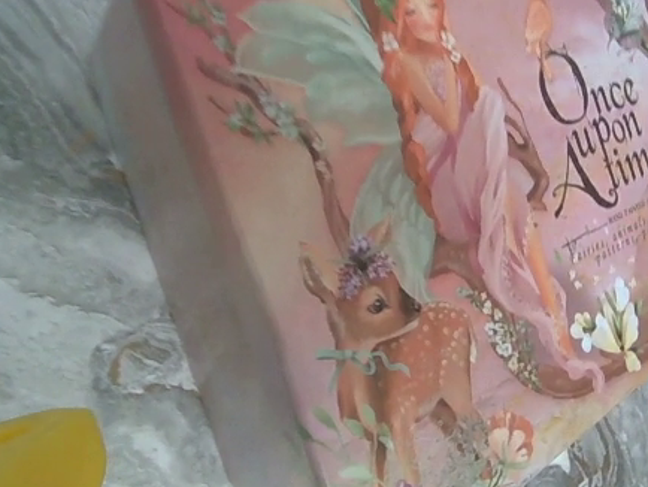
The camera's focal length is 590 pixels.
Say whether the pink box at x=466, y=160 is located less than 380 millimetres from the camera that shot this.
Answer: yes
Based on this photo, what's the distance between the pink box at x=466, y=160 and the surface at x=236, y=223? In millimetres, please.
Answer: 75 millimetres
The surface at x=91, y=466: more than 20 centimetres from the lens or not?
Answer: no
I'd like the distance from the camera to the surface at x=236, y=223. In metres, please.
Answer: 0.14 metres
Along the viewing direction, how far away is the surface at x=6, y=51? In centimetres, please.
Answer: 19 centimetres
